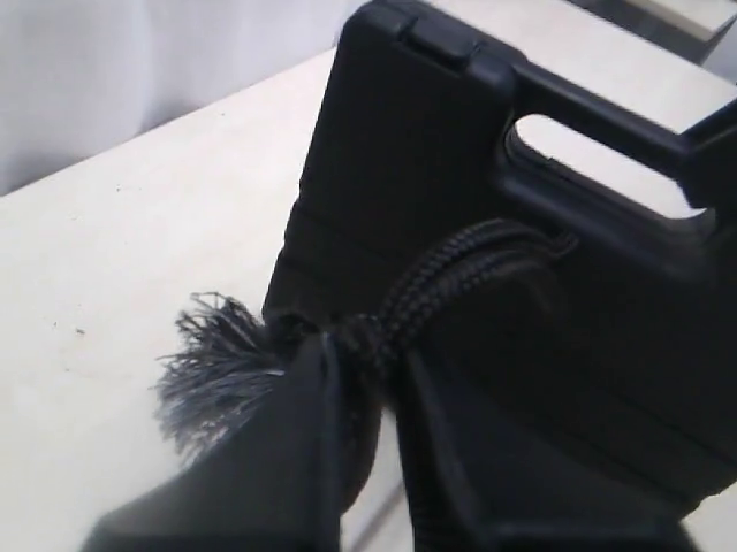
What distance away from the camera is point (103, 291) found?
386 millimetres

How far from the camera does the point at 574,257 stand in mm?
256

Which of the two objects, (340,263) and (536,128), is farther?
(536,128)

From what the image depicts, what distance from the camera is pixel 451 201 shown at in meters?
0.270

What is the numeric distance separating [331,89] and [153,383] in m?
0.210

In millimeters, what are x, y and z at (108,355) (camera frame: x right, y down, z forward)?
(-160, 66, 355)

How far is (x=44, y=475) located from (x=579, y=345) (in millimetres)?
284

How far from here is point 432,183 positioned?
270mm

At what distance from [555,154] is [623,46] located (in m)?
0.421

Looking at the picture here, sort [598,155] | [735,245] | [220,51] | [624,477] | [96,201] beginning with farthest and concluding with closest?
[598,155]
[220,51]
[96,201]
[624,477]
[735,245]

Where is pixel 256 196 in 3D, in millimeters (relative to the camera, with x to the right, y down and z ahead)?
(-94, -46, 484)

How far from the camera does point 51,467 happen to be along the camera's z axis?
1.000ft

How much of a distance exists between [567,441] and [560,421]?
1.4 cm

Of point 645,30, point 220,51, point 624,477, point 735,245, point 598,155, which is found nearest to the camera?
point 735,245

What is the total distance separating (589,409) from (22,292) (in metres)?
0.352

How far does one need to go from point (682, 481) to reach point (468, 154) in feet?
0.680

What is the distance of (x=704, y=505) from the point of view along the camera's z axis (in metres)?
0.376

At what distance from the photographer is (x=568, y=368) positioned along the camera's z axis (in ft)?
0.951

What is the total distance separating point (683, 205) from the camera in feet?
2.072

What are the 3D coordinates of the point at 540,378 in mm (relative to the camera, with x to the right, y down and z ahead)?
(92, 68, 301)

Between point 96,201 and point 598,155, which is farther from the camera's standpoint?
point 598,155

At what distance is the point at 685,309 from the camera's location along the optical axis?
0.250 metres

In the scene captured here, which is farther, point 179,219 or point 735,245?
point 179,219
